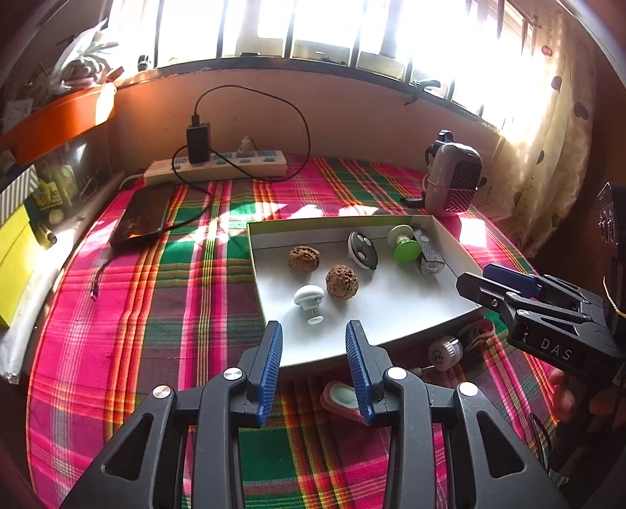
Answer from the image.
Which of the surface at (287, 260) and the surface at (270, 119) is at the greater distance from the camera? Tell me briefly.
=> The surface at (270, 119), by depth.
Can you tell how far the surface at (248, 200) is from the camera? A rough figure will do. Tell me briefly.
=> I'd say 32 cm.
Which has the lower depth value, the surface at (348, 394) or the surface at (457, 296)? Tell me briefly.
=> the surface at (348, 394)
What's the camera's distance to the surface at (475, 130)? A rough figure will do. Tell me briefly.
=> About 50 cm.
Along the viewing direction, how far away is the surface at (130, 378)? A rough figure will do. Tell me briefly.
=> Its depth is about 13 cm.
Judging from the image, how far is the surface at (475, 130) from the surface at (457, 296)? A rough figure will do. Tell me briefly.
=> roughly 59 cm
